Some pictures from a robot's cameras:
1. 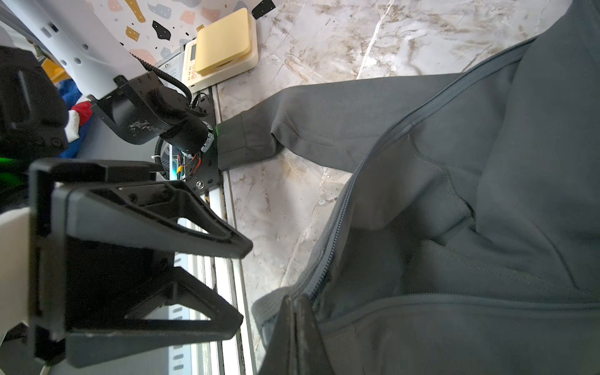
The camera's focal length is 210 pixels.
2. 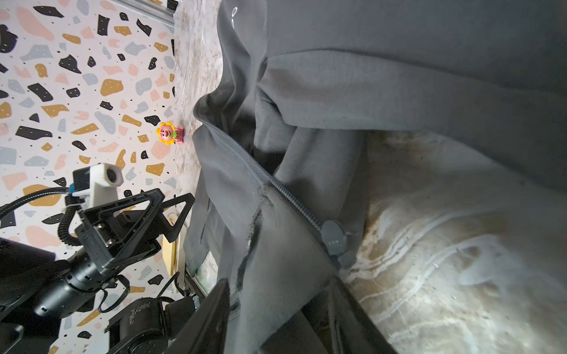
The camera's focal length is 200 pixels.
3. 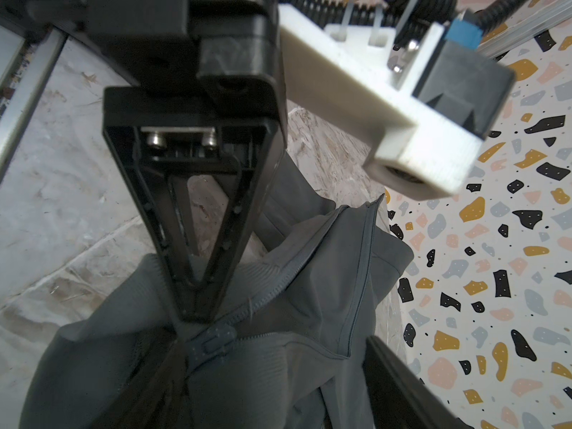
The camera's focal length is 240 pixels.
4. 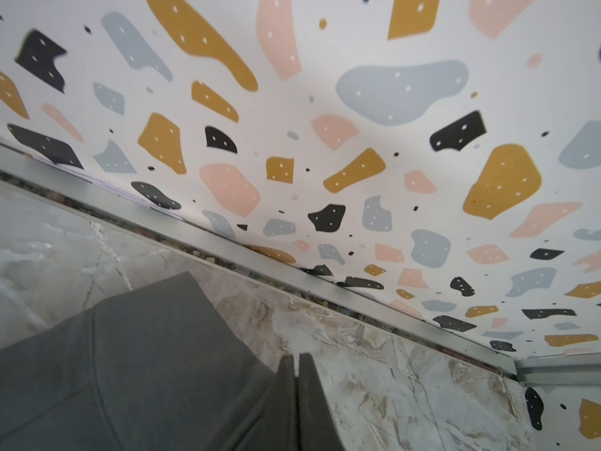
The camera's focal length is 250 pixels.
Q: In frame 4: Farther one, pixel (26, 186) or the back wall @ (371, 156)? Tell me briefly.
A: Pixel (26, 186) is the farther one.
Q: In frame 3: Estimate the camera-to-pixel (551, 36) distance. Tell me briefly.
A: The depth is 56.4 cm.
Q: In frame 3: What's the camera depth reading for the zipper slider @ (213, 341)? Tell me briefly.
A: Around 9.7 cm.
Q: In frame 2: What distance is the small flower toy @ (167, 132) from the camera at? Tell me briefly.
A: Approximately 52.7 cm.
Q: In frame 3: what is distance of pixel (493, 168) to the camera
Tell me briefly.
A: It's about 58.5 cm away.
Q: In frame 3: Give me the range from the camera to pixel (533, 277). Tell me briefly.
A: About 50.1 cm from the camera.
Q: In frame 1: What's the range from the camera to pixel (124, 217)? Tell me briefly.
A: Maybe 9.6 cm.
